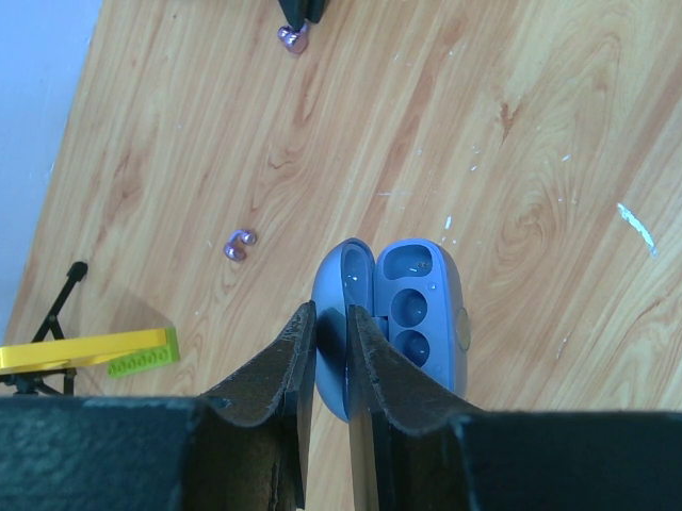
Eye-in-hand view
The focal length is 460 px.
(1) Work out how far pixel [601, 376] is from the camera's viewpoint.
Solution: 25.5 centimetres or so.
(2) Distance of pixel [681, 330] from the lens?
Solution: The camera is 23.8 centimetres from pixel [681, 330].
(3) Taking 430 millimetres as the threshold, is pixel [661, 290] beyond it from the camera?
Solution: No
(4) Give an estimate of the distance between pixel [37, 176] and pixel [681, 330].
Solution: That's roughly 64.5 centimetres.
